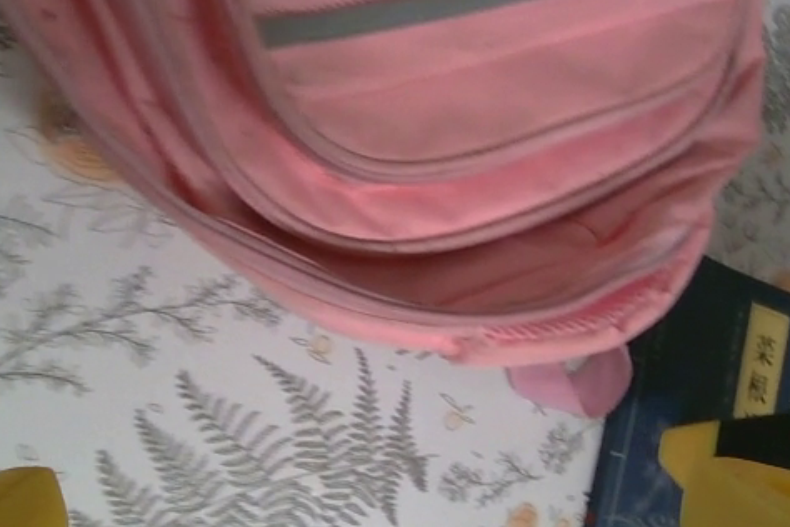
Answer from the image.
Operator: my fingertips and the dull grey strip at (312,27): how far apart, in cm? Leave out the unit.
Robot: 15.1
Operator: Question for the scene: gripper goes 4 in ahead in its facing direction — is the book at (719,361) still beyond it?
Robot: Yes.
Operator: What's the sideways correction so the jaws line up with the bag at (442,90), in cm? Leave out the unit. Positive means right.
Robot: +2.6
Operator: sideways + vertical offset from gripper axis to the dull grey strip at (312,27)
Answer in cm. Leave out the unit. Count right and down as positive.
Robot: (-1.7, -4.7)
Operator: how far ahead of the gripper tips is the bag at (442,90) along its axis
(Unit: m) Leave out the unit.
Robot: 0.156
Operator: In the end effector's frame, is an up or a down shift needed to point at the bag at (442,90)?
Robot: up
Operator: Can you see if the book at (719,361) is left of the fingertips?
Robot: No.
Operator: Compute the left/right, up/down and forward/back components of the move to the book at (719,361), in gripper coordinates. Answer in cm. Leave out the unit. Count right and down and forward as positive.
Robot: (+19.6, +13.7, +22.7)
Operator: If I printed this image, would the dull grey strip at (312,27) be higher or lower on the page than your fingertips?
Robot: Higher.
